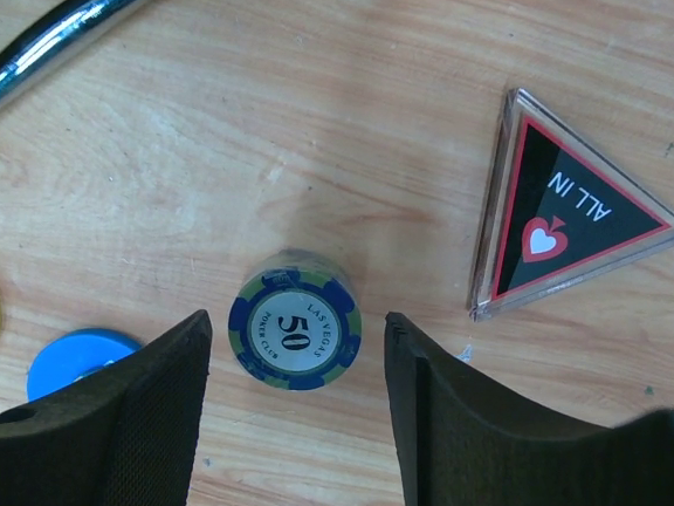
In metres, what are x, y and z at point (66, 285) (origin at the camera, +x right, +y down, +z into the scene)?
(-0.092, 0.011, 0.168)

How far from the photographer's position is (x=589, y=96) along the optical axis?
15.0cm

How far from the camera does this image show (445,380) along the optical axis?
9.4 cm

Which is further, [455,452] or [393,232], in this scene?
[393,232]

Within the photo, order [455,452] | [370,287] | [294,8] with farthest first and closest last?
[370,287], [294,8], [455,452]

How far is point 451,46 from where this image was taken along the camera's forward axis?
0.147m

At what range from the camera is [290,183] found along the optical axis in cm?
15.8

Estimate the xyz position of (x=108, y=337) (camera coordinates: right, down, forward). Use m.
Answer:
(-0.078, 0.029, 0.168)

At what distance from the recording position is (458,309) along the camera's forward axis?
0.168 meters

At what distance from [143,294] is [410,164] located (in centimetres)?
9.8

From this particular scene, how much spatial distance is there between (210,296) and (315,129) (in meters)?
0.065

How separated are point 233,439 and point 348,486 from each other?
0.046 meters

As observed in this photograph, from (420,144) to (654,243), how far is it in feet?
0.250

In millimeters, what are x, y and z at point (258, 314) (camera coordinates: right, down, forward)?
(-23, 17, 142)

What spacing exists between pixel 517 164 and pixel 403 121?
1.41 inches

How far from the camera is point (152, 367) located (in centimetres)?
9.8

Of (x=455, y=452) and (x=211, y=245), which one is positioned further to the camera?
(x=211, y=245)

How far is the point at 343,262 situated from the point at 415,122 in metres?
0.049

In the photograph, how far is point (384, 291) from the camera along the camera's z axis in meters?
0.167

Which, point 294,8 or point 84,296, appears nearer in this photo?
point 294,8

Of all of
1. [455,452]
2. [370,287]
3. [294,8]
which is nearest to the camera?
[455,452]

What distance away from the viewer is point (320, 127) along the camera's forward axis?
0.153 m

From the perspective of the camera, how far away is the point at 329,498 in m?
0.188
